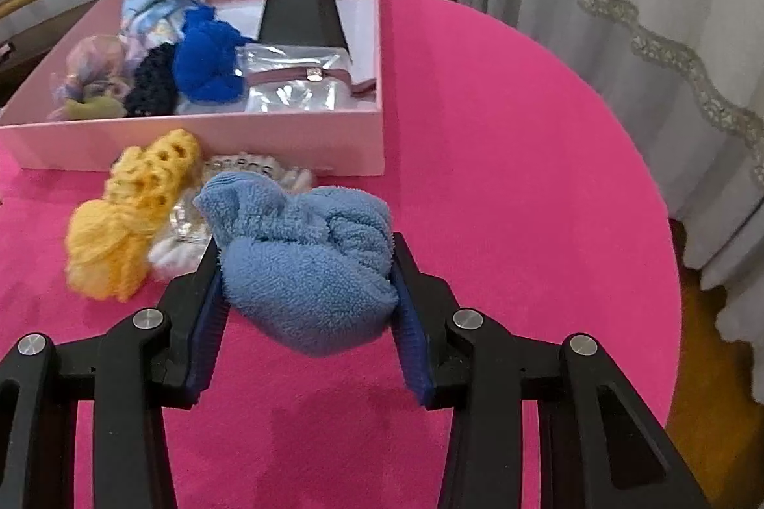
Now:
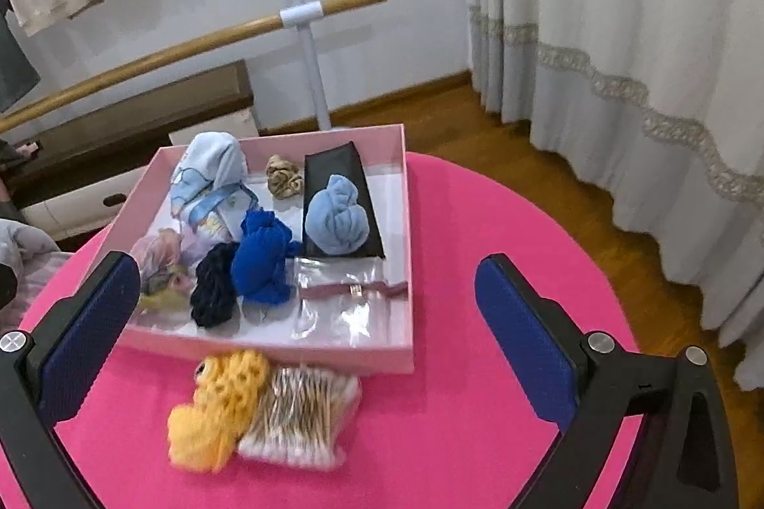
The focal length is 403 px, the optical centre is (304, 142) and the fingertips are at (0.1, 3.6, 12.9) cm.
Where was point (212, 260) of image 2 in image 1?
[152, 56]
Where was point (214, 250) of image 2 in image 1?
[156, 48]
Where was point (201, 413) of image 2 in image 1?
[107, 204]
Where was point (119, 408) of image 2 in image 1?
[32, 234]
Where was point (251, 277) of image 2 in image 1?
[195, 68]
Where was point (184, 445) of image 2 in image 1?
[81, 249]
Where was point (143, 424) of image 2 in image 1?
[52, 250]
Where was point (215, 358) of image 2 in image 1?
[137, 148]
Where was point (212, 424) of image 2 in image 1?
[118, 220]
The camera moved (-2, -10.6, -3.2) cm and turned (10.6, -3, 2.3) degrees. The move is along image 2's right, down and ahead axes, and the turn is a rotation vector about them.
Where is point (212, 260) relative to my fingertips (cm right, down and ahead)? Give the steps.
Match in image 1: (152, 56)
Lens distortion: too large to triangulate
Depth ≈ 32.0 cm
Right of the camera ≈ -7.7 cm
Down from the camera ≈ 9.9 cm
Offset = (right, down, depth) − fingertips = (-7.7, 9.9, 32.0) − (0.1, 3.6, 12.9) = (-7.8, 6.3, 19.1) cm
Between the fingers? no
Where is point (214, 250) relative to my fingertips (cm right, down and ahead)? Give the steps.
Match in image 1: (156, 48)
Lens distortion: too large to triangulate
Depth ≈ 32.7 cm
Right of the camera ≈ -7.7 cm
Down from the camera ≈ 9.2 cm
Offset = (right, down, depth) − fingertips = (-7.7, 9.2, 32.7) − (0.1, 3.6, 12.9) = (-7.8, 5.6, 19.8) cm
Between the fingers? no
